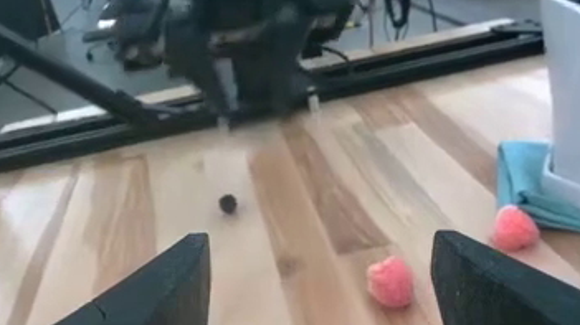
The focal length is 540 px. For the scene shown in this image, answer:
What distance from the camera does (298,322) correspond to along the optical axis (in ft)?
1.08

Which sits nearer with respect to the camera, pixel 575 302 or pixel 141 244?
pixel 575 302

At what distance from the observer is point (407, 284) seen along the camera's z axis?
1.047 ft

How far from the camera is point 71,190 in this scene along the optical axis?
53.8 centimetres

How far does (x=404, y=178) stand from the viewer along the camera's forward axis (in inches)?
18.10

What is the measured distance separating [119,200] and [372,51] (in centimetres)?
40.9

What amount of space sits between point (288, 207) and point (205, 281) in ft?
1.15

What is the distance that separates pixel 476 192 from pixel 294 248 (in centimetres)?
15.1

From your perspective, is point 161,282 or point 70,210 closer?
point 161,282

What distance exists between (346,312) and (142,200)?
0.807 feet

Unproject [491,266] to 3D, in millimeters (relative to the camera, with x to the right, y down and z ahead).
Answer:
(32, 17, 87)

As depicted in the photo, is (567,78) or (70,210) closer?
(567,78)

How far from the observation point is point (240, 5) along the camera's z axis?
38.4 cm

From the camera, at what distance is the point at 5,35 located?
550mm

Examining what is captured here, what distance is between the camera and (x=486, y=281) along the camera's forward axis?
8.4 centimetres

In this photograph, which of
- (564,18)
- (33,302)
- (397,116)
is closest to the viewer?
(564,18)

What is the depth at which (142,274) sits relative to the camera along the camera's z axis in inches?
3.33

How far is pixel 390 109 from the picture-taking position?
23.35 inches

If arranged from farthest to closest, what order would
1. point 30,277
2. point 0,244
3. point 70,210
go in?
point 70,210 → point 0,244 → point 30,277

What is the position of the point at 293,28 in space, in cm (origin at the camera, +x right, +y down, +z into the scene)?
(0.2, -10.1, 40.5)

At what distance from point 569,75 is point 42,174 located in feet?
1.71

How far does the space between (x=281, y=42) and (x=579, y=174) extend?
8.95 inches

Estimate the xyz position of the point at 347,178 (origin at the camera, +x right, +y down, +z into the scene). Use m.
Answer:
(0.051, 0.015, 0.474)
